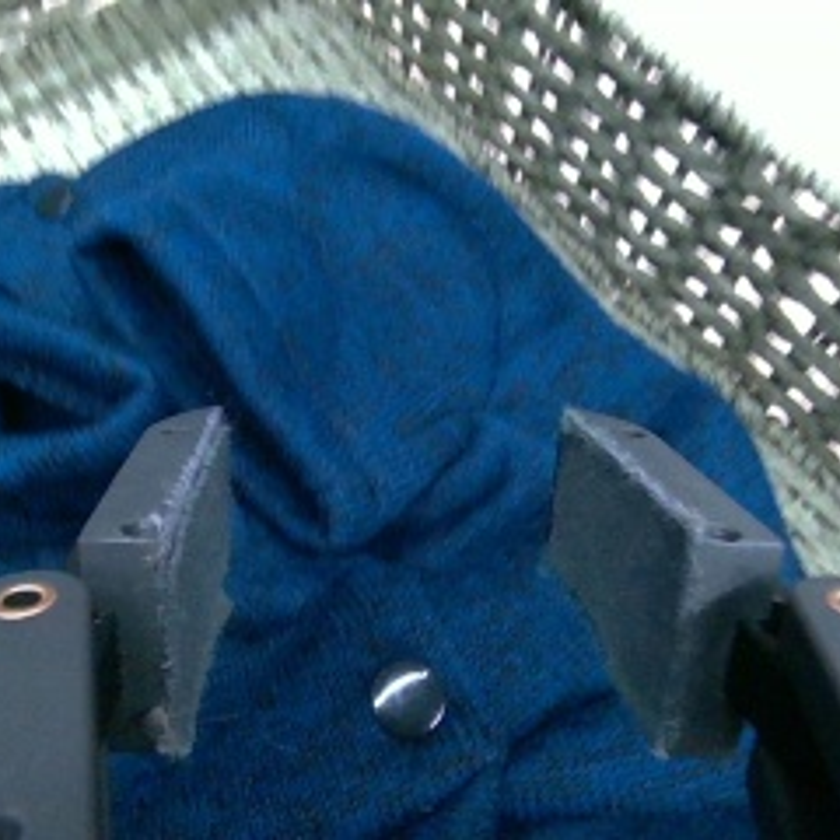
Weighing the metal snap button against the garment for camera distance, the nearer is the metal snap button.
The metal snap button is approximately 1.2 centimeters in width.
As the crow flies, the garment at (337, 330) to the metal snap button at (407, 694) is 7.9 centimeters.
